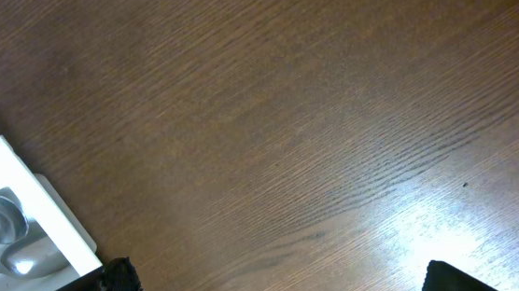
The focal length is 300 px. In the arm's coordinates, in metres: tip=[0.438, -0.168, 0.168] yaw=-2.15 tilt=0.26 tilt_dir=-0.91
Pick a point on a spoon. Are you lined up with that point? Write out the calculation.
Spoon: pixel (5, 227)
Spot straight below the gripper: (261, 168)
Gap right in the picture ≈ -0.206 m
Gap up in the picture ≈ -0.044 m
Picture right, in the arm's axes = (cos(yaw), sin(yaw)) = (cos(-2.15), sin(-2.15)) = (-0.547, -0.837)
Picture up, in the arm's axes = (-sin(yaw), cos(yaw)) = (0.837, -0.547)
Move = gap right · picture right + gap up · picture up = -0.206 · (-0.547, -0.837) + (-0.044) · (0.837, -0.547) = (0.076, 0.196) m
Target = tip + move = (0.438, -0.168) + (0.076, 0.196) = (0.514, 0.028) m
Length of the move = √(0.076² + 0.196²) = 0.210 m
Lined up (within 0.02 m)? 0.210 ≥ 0.02, so no
